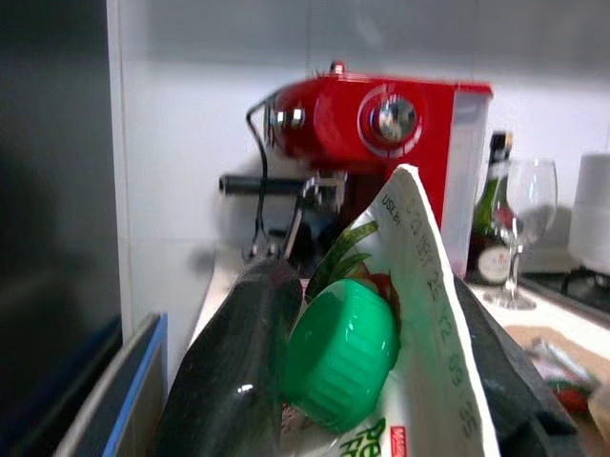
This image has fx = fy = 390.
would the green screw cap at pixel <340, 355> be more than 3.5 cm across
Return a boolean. False
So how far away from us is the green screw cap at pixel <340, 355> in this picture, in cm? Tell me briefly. The camera is separated from the green screw cap at pixel <340, 355> by 7.3 cm.
